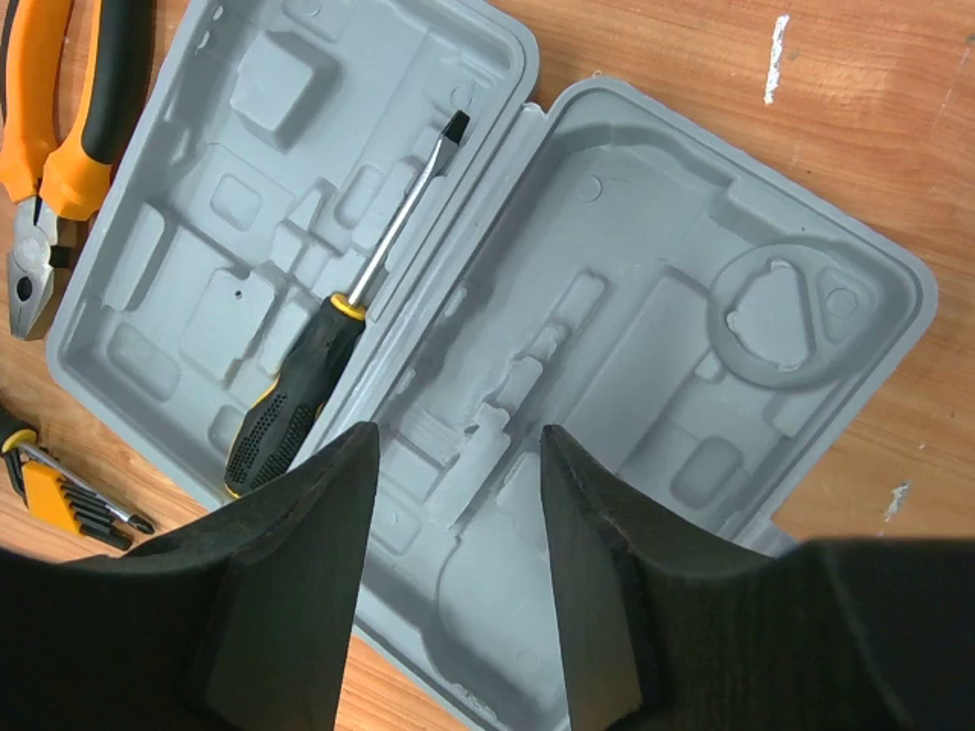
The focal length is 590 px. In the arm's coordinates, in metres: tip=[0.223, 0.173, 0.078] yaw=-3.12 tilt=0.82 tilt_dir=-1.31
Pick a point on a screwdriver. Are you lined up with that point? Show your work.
Screwdriver: at (276, 427)
Spot straight below the gripper: (498, 410)
Gap right in the image ≈ -0.076 m
Gap up in the image ≈ -0.007 m
Image right, in the arm's axes = (cos(yaw), sin(yaw)) = (cos(-3.12), sin(-3.12)) = (-1.000, -0.022)
Image up, in the arm's axes = (-sin(yaw), cos(yaw)) = (0.022, -1.000)
Move = gap right × image right + gap up × image up = -0.076 × (-1.000, -0.022) + (-0.007) × (0.022, -1.000) = (0.076, 0.009) m
New position = tip + move = (0.223, 0.173) + (0.076, 0.009) = (0.299, 0.182) m
Length of the move = √(0.076² + 0.009²) = 0.077 m
Lined up (within 0.02 m)? 0.077 ≥ 0.02, so no
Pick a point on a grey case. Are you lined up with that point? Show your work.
Grey case: at (607, 274)
Spot straight below the gripper: (498, 410)
Gap right in the image ≈ 0.034 m
Gap up in the image ≈ 0.045 m
Image right, in the arm's axes = (cos(yaw), sin(yaw)) = (cos(-3.12), sin(-3.12)) = (-1.000, -0.022)
Image up, in the arm's axes = (-sin(yaw), cos(yaw)) = (0.022, -1.000)
Move = gap right × image right + gap up × image up = 0.034 × (-1.000, -0.022) + 0.045 × (0.022, -1.000) = (-0.033, -0.046) m
New position = tip + move = (0.223, 0.173) + (-0.033, -0.046) = (0.190, 0.127) m
Length of the move = √((-0.033)² + (-0.046)²) = 0.057 m
Lined up (within 0.02 m)? 0.057 ≥ 0.02, so no
